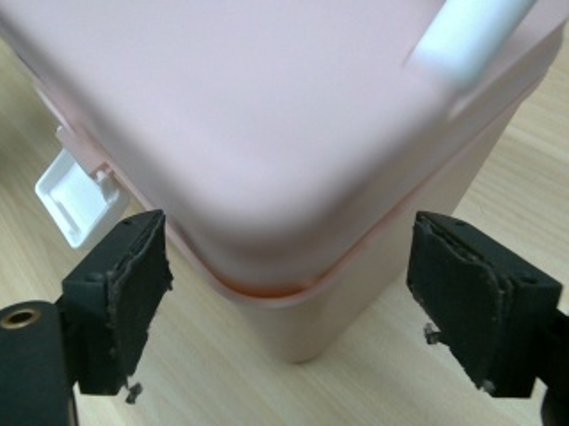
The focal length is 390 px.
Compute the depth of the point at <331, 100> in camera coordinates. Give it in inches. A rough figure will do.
5 inches
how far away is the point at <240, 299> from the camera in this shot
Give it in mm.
131 millimetres
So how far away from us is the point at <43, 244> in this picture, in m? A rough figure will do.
0.28 metres
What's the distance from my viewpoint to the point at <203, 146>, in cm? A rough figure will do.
12 centimetres
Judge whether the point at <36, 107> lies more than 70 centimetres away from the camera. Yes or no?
no
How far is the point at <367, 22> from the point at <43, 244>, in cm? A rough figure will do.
27 centimetres
